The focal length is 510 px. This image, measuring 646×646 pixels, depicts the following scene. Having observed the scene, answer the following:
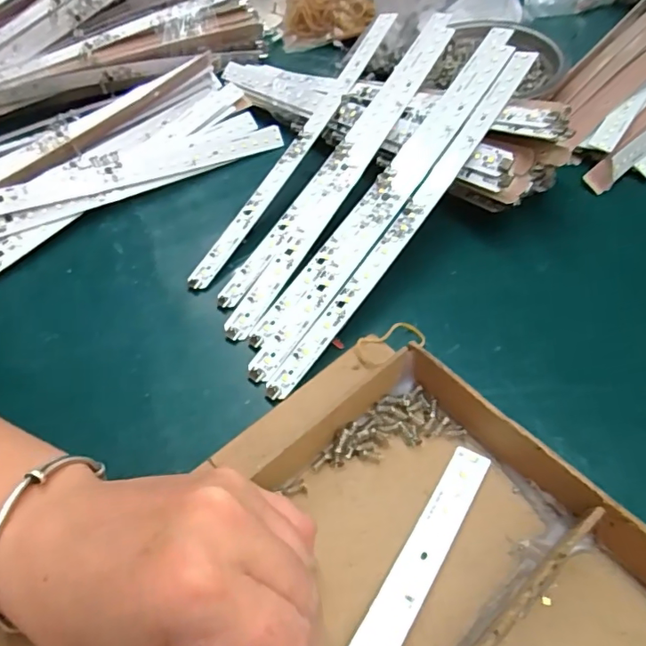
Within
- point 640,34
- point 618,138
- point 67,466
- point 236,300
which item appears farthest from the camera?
point 640,34

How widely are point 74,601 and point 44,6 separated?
51.5cm

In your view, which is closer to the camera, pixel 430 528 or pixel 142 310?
pixel 430 528

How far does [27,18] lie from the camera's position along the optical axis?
46.9 cm

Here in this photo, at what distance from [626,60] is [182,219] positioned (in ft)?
1.248

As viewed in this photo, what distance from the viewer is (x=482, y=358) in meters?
0.301

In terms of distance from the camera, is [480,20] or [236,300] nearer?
[236,300]

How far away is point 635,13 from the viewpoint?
1.488 feet

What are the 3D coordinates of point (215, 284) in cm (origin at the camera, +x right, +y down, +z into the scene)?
(-7.2, -2.6, 34.7)

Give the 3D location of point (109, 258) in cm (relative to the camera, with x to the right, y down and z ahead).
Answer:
(-15.3, -4.6, 36.9)

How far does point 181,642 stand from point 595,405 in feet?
0.771

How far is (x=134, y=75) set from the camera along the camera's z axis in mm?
475

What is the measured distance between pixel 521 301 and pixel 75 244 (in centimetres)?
31.7

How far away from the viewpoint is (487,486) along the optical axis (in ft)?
0.818

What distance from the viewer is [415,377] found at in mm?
279

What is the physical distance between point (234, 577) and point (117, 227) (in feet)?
0.993

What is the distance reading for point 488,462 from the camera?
0.257 meters

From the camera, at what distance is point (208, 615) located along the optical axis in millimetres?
150

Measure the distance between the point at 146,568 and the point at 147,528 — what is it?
0.046 feet

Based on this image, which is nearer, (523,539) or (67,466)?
(67,466)

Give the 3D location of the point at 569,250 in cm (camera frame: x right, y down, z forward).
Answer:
(16.6, -4.9, 34.6)

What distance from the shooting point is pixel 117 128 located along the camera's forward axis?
42.2 cm

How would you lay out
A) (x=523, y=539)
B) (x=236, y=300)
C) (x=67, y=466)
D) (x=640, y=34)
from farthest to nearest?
(x=640, y=34), (x=236, y=300), (x=523, y=539), (x=67, y=466)
